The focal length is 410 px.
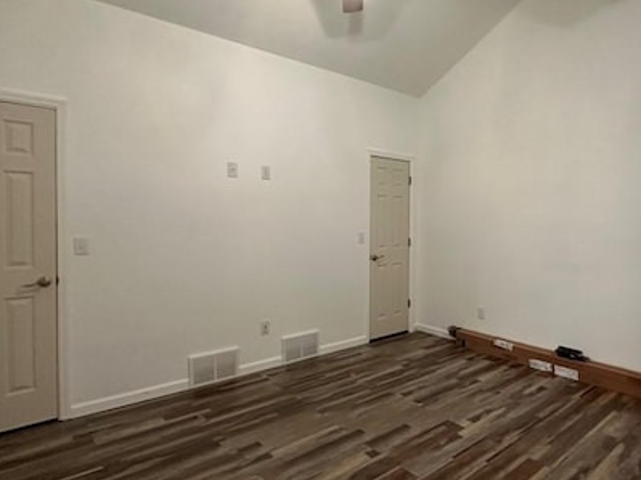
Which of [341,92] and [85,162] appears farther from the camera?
[341,92]

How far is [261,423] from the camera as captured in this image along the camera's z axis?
10.1 feet

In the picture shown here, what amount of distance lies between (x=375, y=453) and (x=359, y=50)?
3.57 metres

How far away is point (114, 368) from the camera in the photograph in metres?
3.43

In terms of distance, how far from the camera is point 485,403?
3096mm

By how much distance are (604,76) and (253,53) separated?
3.19m

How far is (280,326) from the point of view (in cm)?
416

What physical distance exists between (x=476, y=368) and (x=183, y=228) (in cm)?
296

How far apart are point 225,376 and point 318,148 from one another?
2.34 meters

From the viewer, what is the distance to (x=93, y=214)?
333 cm

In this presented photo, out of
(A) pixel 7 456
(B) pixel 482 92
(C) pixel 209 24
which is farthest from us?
(B) pixel 482 92

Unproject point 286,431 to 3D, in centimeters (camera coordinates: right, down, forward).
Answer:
(-19, 130, 293)

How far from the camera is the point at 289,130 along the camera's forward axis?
4100 millimetres

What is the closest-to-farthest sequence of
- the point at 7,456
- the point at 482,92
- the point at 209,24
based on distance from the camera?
the point at 7,456, the point at 209,24, the point at 482,92

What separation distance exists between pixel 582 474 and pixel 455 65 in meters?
4.19

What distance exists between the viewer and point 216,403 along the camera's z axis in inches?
135

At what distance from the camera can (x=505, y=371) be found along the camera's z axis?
146 inches

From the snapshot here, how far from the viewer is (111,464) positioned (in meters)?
2.72

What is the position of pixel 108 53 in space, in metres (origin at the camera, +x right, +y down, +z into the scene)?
(-1.49, -1.38, 3.29)

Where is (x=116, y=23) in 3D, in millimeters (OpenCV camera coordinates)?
(-1447, -1610, 3297)

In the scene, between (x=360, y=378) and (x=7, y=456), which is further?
(x=360, y=378)

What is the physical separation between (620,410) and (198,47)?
4476mm
